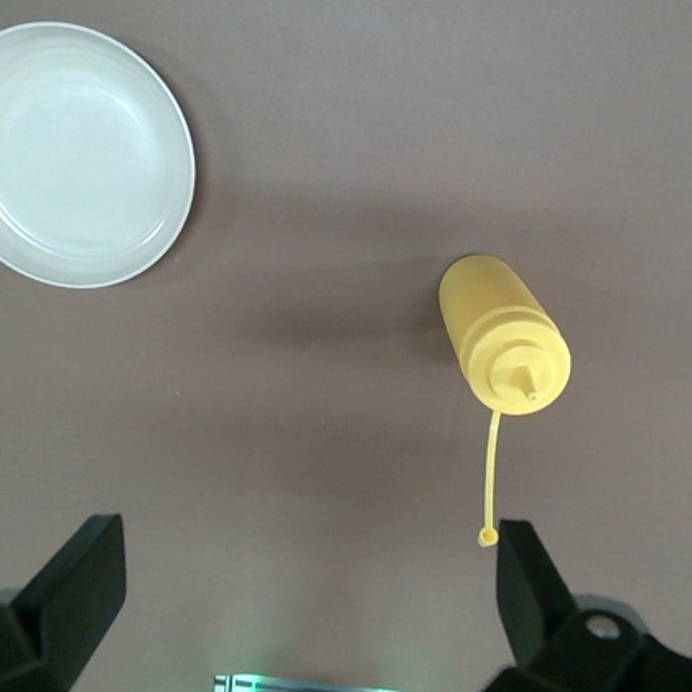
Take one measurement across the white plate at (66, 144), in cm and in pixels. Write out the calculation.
Real span ≈ 20.0 cm
Edge pixels: (65, 23), (65, 285)
Span in pixels = 285 - 23 = 262 px
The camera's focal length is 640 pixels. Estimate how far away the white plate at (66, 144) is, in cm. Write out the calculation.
Depth = focal length × real span / span in pixels = 640 × 20.0 / 262 = 48.9 cm
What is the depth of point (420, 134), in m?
0.496
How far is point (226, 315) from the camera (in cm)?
54.3
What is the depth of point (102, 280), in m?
0.516
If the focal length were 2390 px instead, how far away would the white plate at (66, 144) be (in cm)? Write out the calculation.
Depth = focal length × real span / span in pixels = 2390 × 20.0 / 262 = 182.4 cm
